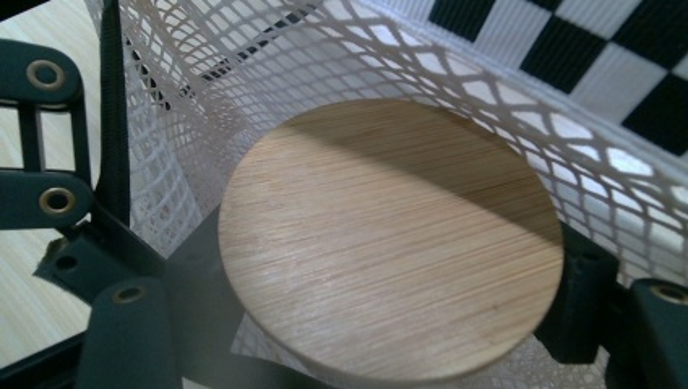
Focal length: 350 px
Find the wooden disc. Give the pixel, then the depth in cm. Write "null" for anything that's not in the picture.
x=390, y=243, 6 centimeters
